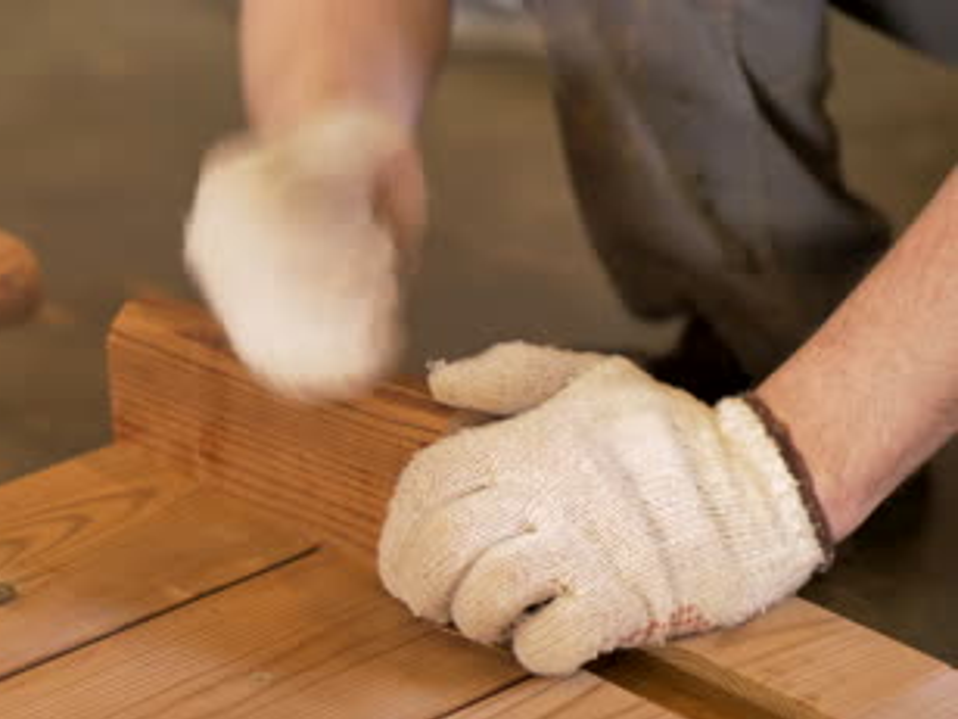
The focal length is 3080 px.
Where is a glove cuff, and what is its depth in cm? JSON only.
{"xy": [794, 471], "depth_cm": 117.7}
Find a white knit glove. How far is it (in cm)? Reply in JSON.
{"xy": [592, 512], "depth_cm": 115.1}
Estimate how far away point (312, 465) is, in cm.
124.7
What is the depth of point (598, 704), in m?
1.130
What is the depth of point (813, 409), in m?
1.195
